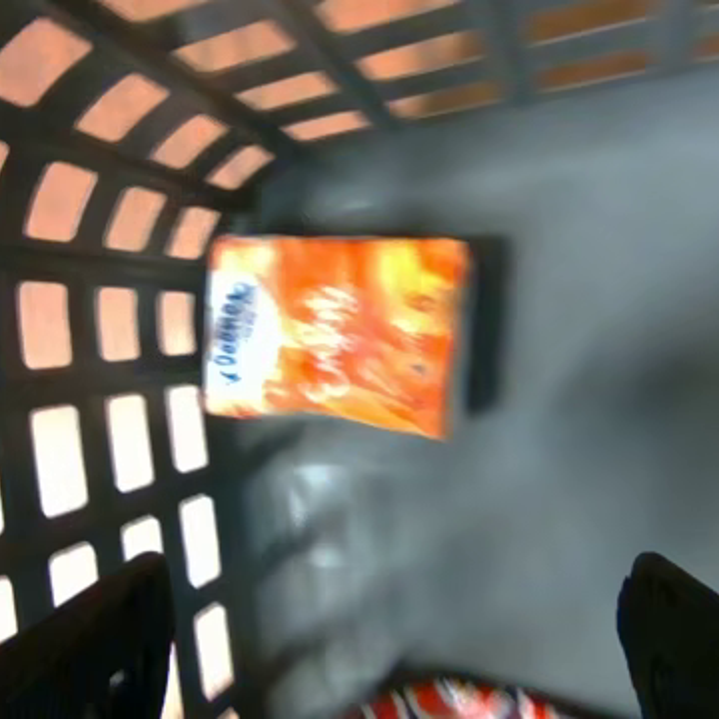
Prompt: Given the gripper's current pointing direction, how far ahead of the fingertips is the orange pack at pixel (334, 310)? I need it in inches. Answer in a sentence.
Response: The approach-axis offset between the TCP and the orange pack at pixel (334, 310) is 3.7in.

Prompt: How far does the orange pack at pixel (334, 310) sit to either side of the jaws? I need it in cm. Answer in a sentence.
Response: Taken left-right from the claw, the orange pack at pixel (334, 310) is located 1.5cm to the left.

